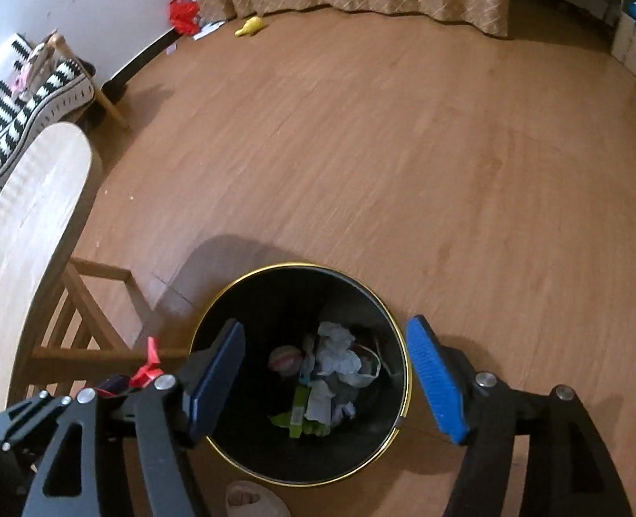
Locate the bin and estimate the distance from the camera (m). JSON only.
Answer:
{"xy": [230, 301], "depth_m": 0.330}

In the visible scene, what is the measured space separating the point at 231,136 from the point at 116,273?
53.5 cm

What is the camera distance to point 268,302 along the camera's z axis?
1.264ft

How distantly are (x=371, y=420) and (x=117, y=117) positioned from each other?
1529 millimetres

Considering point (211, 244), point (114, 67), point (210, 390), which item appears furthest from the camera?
point (114, 67)

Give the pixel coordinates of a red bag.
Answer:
[183, 13]

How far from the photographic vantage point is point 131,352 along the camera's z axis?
0.372 meters

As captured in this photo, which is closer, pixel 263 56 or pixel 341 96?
pixel 341 96

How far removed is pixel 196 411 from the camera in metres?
0.069

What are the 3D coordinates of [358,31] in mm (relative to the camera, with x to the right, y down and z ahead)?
(172, -1012, 1002)

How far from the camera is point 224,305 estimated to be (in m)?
0.327

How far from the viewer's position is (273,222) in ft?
2.187

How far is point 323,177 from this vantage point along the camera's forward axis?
0.689 m

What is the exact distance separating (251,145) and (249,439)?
0.745m

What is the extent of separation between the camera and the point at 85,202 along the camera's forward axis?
0.185 m

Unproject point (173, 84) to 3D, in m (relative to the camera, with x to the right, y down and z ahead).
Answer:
(-0.736, -0.862, 1.144)

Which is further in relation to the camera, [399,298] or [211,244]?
[211,244]

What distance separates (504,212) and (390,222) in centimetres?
27.4

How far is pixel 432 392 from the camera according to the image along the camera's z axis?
0.280 ft
